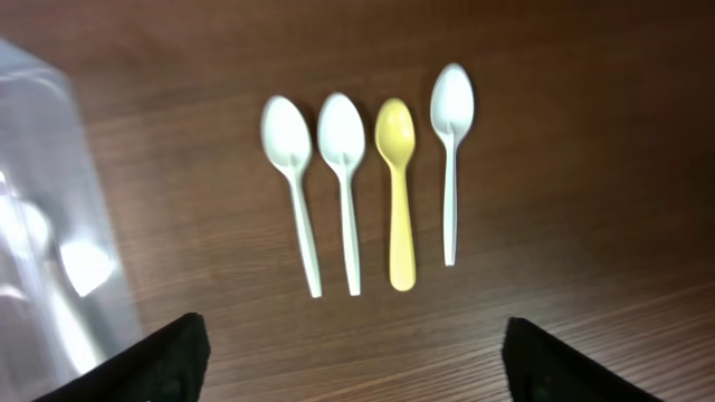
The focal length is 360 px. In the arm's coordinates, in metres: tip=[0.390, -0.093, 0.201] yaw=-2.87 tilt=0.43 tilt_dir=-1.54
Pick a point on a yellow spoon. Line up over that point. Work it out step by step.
Yellow spoon: at (393, 127)
Going straight down, the gripper lands at: (326, 238)
Gap right in the picture ≈ 0.054 m
Gap up in the picture ≈ 0.093 m
Picture right, in the arm's axes = (cos(yaw), sin(yaw)) = (cos(-2.87), sin(-2.87)) = (-0.963, -0.268)
Picture up, in the arm's axes = (-sin(yaw), cos(yaw)) = (0.268, -0.963)
Move = gap right * picture right + gap up * picture up = 0.054 * (-0.963, -0.268) + 0.093 * (0.268, -0.963) = (-0.027, -0.104) m
Goal = tip + move = (0.390, -0.093) + (-0.027, -0.104) = (0.363, -0.197) m
Length of the move = sqrt((-0.027)^2 + (-0.104)^2) = 0.107 m
Lined up already (within 0.02 m)? 0.107 >= 0.02, so no
